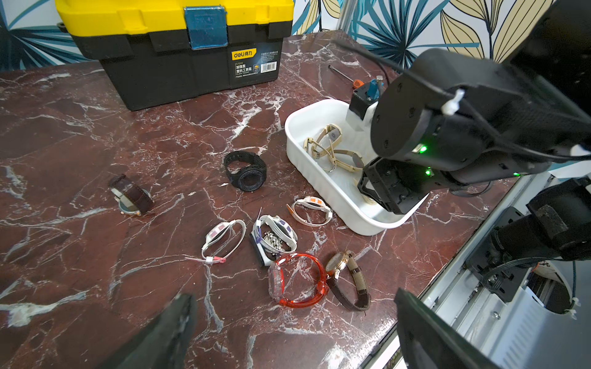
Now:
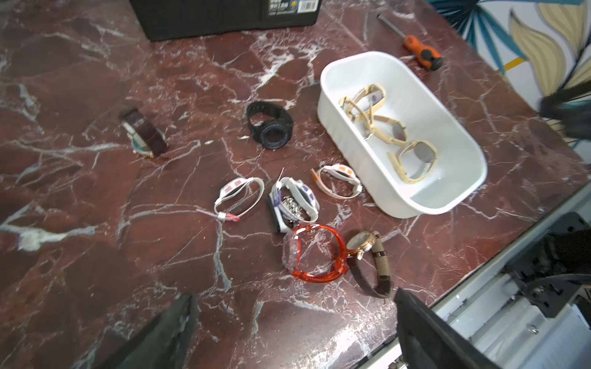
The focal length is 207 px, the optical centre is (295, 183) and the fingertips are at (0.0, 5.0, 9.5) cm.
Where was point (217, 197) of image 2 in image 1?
[203, 243]
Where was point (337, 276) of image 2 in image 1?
[320, 298]
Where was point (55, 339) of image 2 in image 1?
out of view
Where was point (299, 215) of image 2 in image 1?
[280, 247]
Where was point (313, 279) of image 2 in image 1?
[299, 305]
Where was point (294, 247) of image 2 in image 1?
[277, 277]
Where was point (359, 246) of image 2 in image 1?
[336, 266]
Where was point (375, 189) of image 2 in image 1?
[343, 213]
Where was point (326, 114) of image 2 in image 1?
[293, 155]
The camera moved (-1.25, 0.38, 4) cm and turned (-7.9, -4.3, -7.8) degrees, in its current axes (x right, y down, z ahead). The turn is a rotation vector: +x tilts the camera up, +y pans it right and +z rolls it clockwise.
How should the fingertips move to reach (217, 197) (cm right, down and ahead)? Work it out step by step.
In image 1: (203, 243)
Lens distortion: small
Without the rotation = (203, 243) rotated by (7.9, 4.3, 7.8) degrees = (218, 201)
Shift in y = 201 - 197 = 4 px, too small to triangulate
Depth: about 26.6 cm
Right of the camera: about -10.0 cm
Down from the camera: about 1.6 cm
Offset = (right, down, depth) - fingertips = (-10.0, 1.6, 26.6) - (0.0, 5.0, 9.5) = (-10.0, -3.4, 17.1) cm
Is that point where the fingertips would close? no
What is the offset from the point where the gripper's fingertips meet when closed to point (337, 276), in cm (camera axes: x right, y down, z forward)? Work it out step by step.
In image 1: (320, 298)
Lens distortion: small
Without the rotation = (320, 298) rotated by (7.9, 4.3, 7.8) degrees = (321, 267)
Shift in x = 321 - 337 = -16 px
Pixels from centre = 321 - 295 = 26 px
Depth = (focal length * move right - pixels from centre * move ahead) / shift = (207 * (-1.25) - 26 * 4) / (-16) = (-258.75 - 104) / (-16) = -362.75 / (-16) = 22.7 cm
Right of the camera: about 4.7 cm
Down from the camera: about 9.6 cm
Offset = (right, down, depth) - fingertips = (4.7, 9.6, 22.7) - (0.0, 5.0, 9.5) = (4.7, 4.6, 13.2) cm
Is that point where the fingertips would close? no
